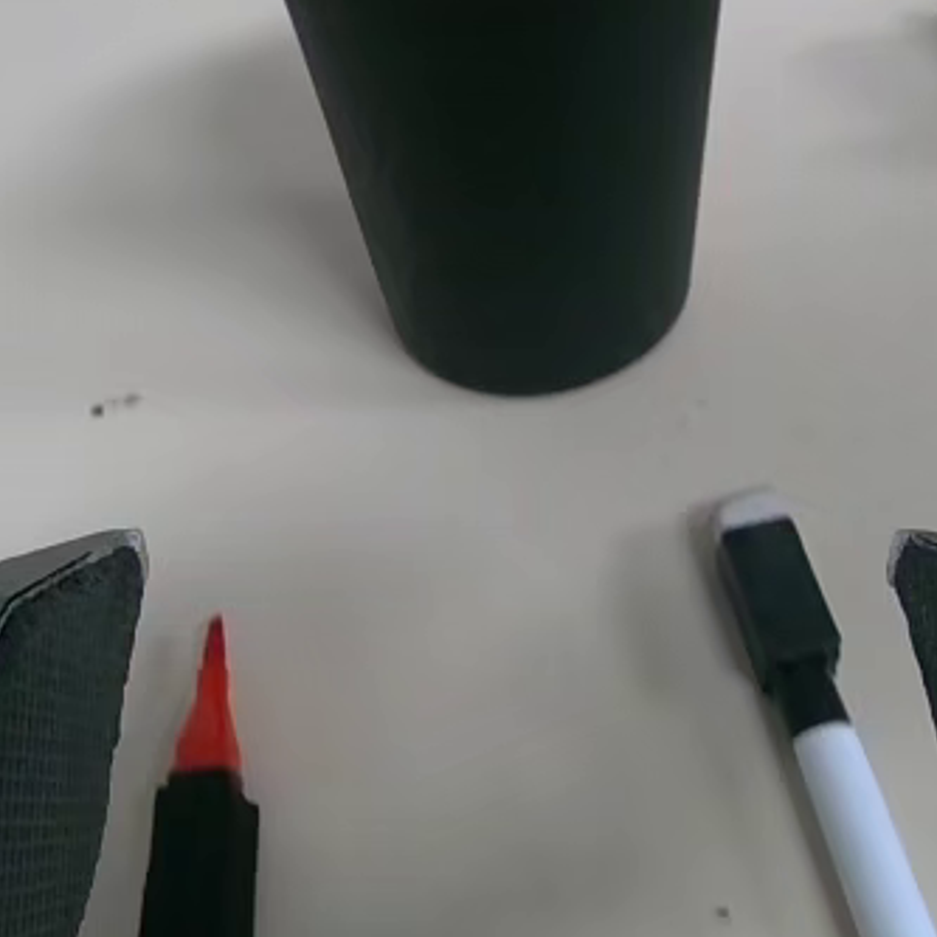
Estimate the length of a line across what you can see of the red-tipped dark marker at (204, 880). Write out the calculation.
Actual span ~ 1.4 cm
Endpoints: (148, 877), (255, 884)
Apparent span = sqrt((255 - 148)**2 + (884 - 877)**2) = 107 px
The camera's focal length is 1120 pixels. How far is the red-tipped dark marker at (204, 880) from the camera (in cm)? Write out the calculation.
Distance = focal length * actual span / apparent span = 1120 * 1.4 / 107 = 14.7 cm
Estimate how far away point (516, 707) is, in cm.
16.0
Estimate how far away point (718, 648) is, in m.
0.161
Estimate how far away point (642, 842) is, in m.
0.146
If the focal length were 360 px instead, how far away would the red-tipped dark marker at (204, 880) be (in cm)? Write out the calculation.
Distance = focal length * actual span / apparent span = 360 * 1.4 / 107 = 4.7 cm
